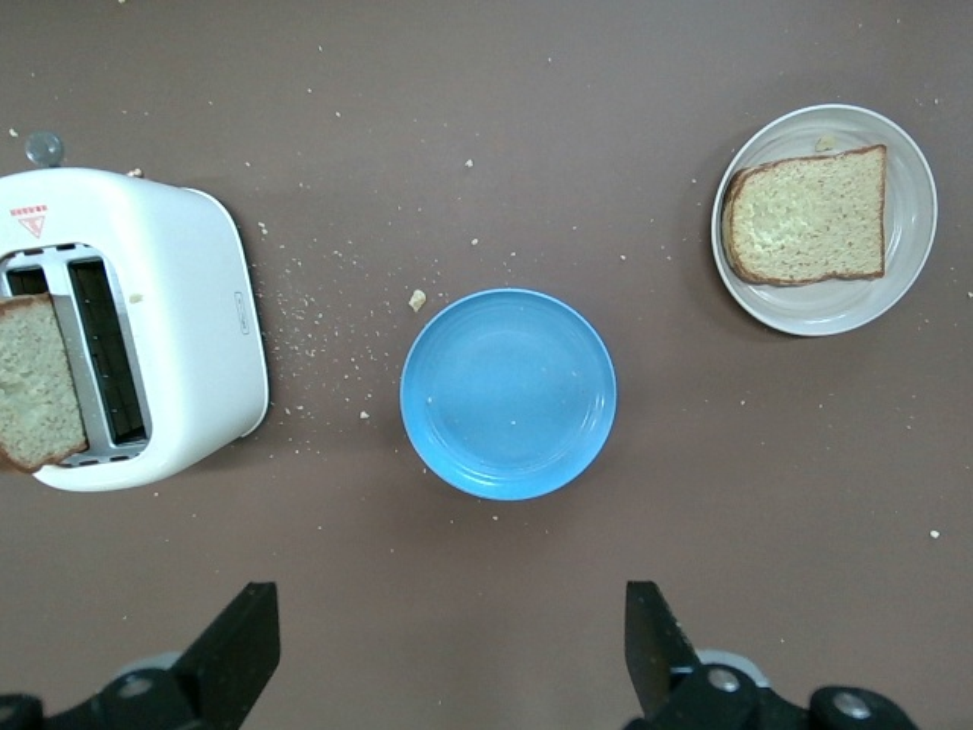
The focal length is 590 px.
Move the jaws to point at the blue plate at (510, 394): how far each way?
Answer:
Right: 27 millimetres; up: 6 millimetres.
distance from camera to the blue plate at (510, 394)?
Answer:
558 millimetres.
